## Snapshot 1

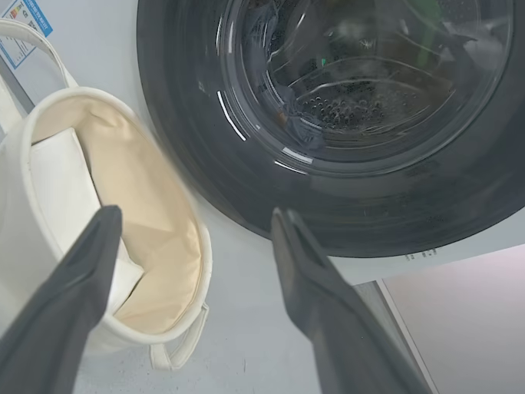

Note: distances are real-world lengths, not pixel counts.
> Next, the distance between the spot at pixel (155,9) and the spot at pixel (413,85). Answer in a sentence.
Between the spot at pixel (155,9) and the spot at pixel (413,85), the distance is 29.6 cm.
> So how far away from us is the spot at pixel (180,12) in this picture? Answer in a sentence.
The spot at pixel (180,12) lies at roughly 40.5 cm from the camera.
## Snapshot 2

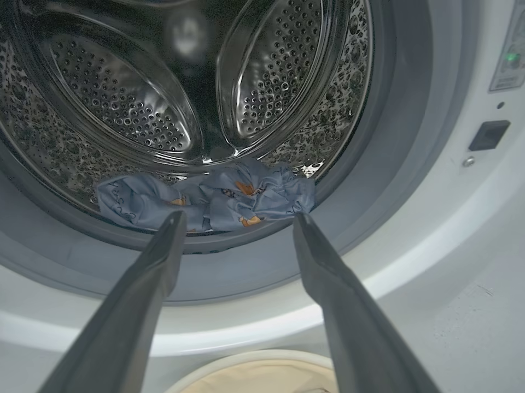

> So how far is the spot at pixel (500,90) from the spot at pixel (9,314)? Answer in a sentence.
Between the spot at pixel (500,90) and the spot at pixel (9,314), the distance is 39.2 cm.
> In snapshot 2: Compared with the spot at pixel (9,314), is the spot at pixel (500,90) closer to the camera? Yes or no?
yes
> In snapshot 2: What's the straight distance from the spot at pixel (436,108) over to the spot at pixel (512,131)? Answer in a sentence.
The real-world distance between the spot at pixel (436,108) and the spot at pixel (512,131) is approximately 5.6 cm.
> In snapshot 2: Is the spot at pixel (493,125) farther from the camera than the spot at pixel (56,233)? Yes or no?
no
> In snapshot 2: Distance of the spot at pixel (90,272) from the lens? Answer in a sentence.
The picture puts the spot at pixel (90,272) at a depth of 22.3 cm.
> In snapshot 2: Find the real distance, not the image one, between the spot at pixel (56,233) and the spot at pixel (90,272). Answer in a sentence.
A straight line from the spot at pixel (56,233) to the spot at pixel (90,272) would be 4.3 cm long.
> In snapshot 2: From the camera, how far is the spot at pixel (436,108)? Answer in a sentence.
In camera coordinates, the spot at pixel (436,108) has a depth of 15.6 cm.
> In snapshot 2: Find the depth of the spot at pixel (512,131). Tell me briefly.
The spot at pixel (512,131) sits 16.6 cm from the camera.
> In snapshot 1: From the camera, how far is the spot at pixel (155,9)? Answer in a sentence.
Along the camera's viewing axis, the spot at pixel (155,9) is 39.0 cm out.
